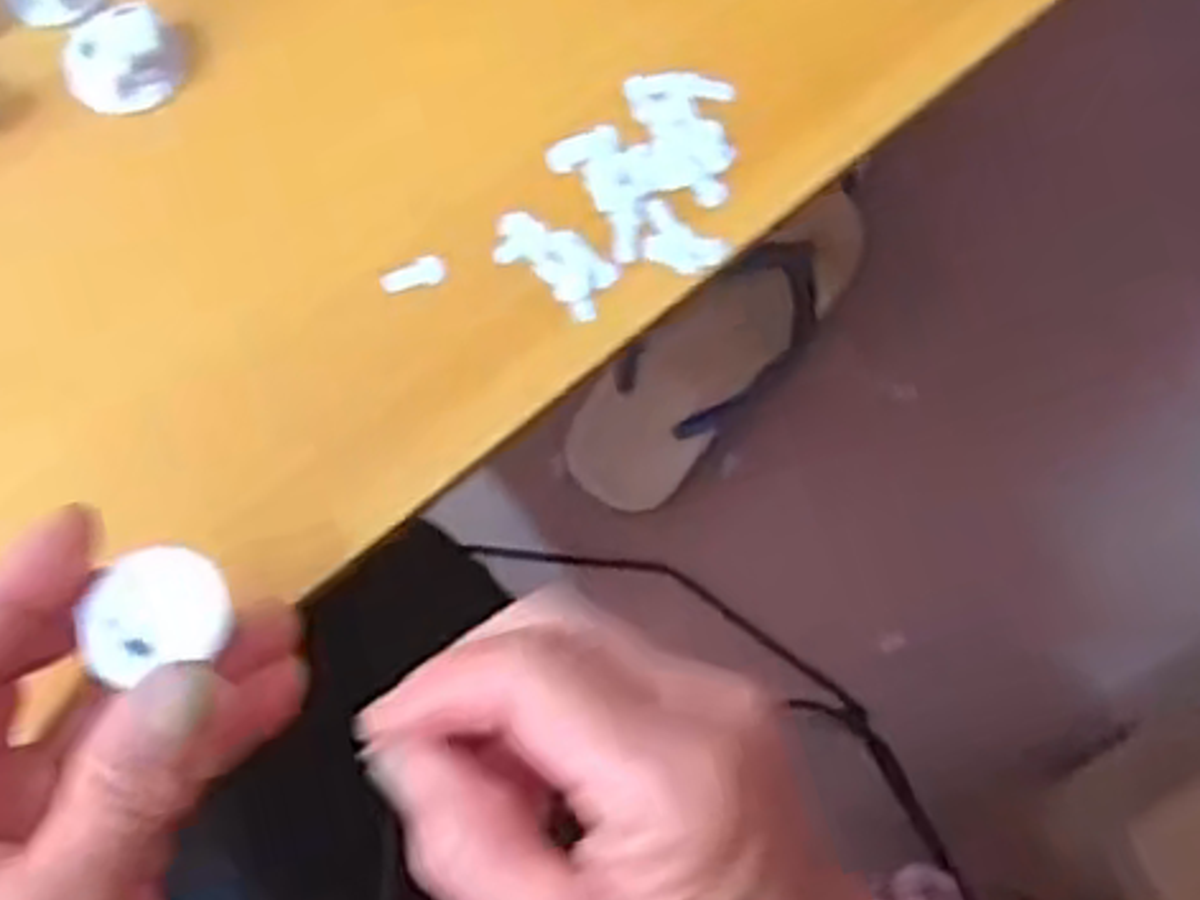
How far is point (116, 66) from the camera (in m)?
0.42
